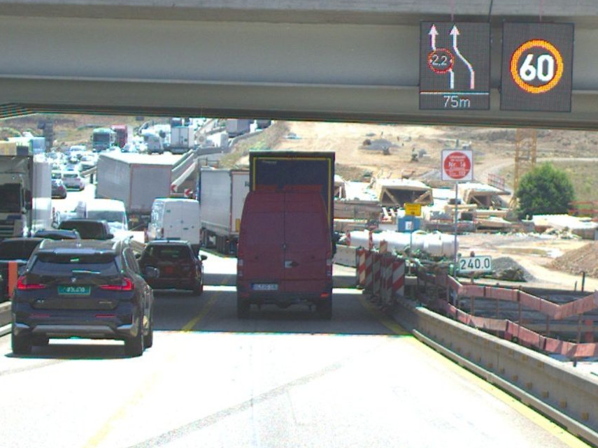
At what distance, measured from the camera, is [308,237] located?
156ft

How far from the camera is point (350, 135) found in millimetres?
71388

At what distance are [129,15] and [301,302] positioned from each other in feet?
22.3

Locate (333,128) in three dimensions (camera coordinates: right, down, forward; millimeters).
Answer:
(1029, -2836, 71456)

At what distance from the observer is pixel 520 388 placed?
26821 mm

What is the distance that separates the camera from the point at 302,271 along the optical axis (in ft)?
156

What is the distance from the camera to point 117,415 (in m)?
21.9

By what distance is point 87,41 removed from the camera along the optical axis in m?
48.6

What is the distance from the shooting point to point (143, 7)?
4713 cm

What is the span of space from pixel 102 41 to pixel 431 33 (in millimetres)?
6755

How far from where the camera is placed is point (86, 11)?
158ft

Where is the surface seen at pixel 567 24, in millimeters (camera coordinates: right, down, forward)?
(4997, -3684, 44676)

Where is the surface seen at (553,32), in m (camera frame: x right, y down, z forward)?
(4.74, -3.55, 44.74)

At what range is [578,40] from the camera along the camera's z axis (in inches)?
1760
